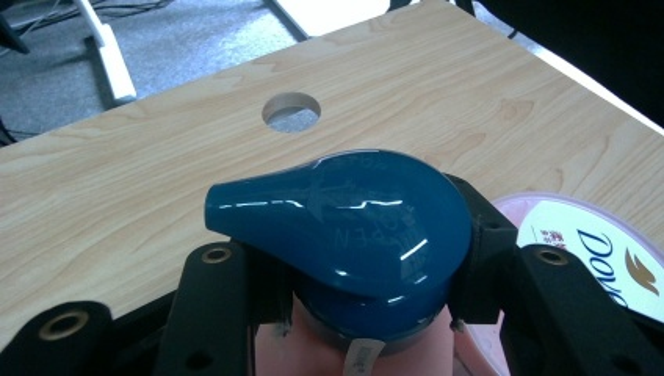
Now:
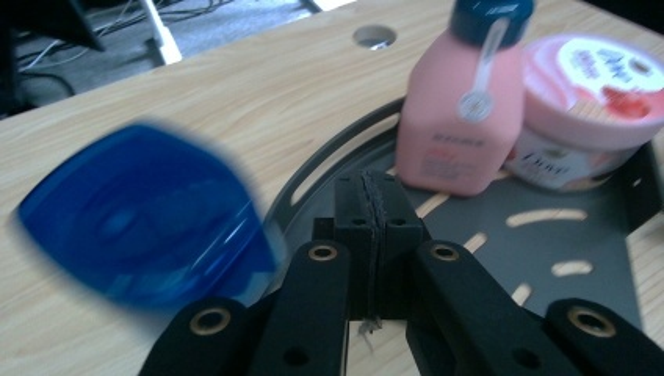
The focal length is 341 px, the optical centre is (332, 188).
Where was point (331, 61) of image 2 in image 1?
[225, 154]
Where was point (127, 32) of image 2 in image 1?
[63, 27]
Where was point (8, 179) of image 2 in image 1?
out of view
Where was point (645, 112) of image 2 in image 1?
out of view
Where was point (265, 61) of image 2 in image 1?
[135, 151]
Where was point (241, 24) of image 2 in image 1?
[195, 23]
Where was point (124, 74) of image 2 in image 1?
[56, 78]
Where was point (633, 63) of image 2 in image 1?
[631, 263]
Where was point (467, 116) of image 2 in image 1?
out of view
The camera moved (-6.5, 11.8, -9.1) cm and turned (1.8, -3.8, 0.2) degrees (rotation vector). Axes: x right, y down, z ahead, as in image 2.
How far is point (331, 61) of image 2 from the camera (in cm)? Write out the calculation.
Same point in image 1: (225, 154)
Lens distortion: small
Without the rotation = (225, 154) rotated by (-1.8, 3.8, -0.2) degrees = (250, 166)
Disparity in y = 166 - 61 = 105 px
Pixels from centre = 166 - 188 = -22 px
Depth = (focal length · move down - pixels from centre · move ahead) / disparity = (341 · 11.8 - (-22) · (-9.1)) / 105 = (4023.8 - 200.2) / 105 = 3823.6 / 105 = 36.4 cm
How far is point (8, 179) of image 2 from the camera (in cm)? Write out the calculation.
Same point in image 1: out of view, so can't triangulate
Depth ≈ 28.3 cm
